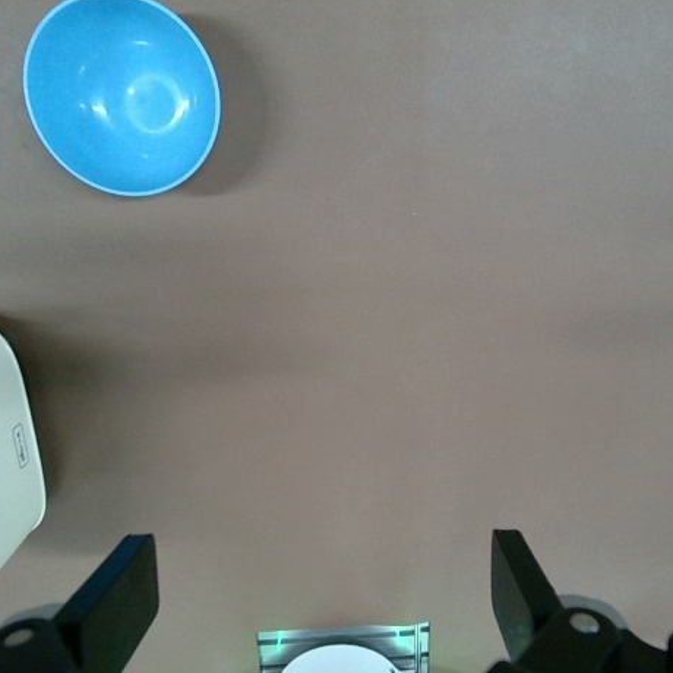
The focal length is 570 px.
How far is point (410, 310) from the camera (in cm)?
51.4
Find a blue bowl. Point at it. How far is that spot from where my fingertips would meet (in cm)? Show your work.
Where the fingertips would meet: pixel (327, 542), depth ~ 16.4 cm
Blue bowl: pixel (119, 76), depth ~ 43.3 cm
Ahead = object depth - fingertip depth = 43.3 - 16.4 = 26.9 cm
Right of the fingertips ~ -17.7 cm
Down from the fingertips ~ -25.6 cm
Total distance = sqrt(ahead**2 + right**2 + down**2) = sqrt(26.9**2 + (-17.7)**2 + (-25.6)**2) = 41.1 cm
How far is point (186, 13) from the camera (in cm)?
43.1
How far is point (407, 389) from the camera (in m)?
0.540
